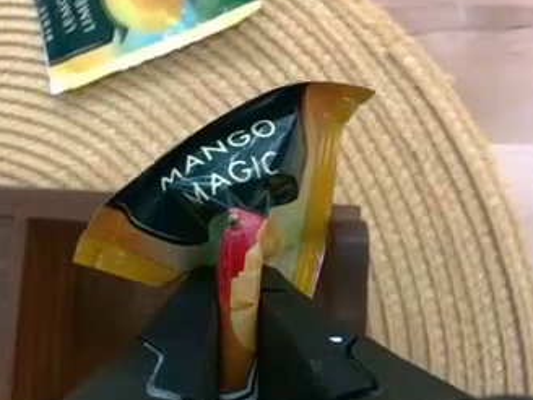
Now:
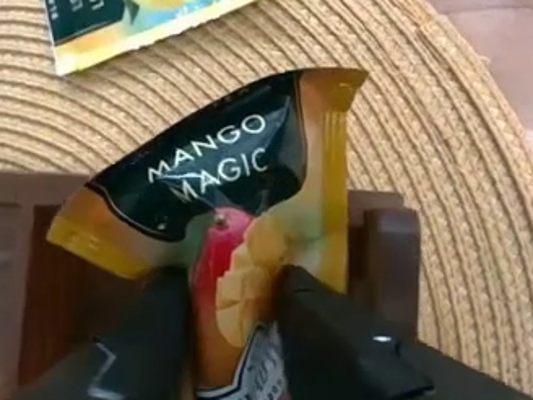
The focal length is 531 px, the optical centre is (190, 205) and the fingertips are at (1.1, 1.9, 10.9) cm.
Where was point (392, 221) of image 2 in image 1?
[348, 233]
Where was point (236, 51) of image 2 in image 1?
[219, 70]
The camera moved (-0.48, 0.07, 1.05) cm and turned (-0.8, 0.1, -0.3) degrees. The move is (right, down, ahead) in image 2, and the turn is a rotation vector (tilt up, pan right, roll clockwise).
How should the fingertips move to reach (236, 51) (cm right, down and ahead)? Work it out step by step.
Match in image 1: (219, 70)
Lens distortion: small
Without the rotation = (219, 70) rotated by (0.8, -0.1, 0.3) degrees = (219, 62)
Shift in x = 219 - 236 = -17 px
Pixels from centre = 219 - 190 = 29 px
Depth = (focal length * move right - pixels from centre * move ahead) / shift = (531 * (-0.48) - 29 * 1.05) / (-17) = (-254.88 - 30.45) / (-17) = -285.33 / (-17) = 16.8 cm
Right of the camera = (x - centre x) * depth / focal length = (236 - 190) * 16.8 / 531 = 1.5 cm
Down from the camera = (y - centre y) * depth / focal length = (51 - 205) * 16.8 / 531 = -4.9 cm
Offset = (right, down, depth) - fingertips = (1.5, -4.9, 16.8) - (1.1, 1.9, 10.9) = (0.4, -6.8, 5.9) cm
Between the fingers? no
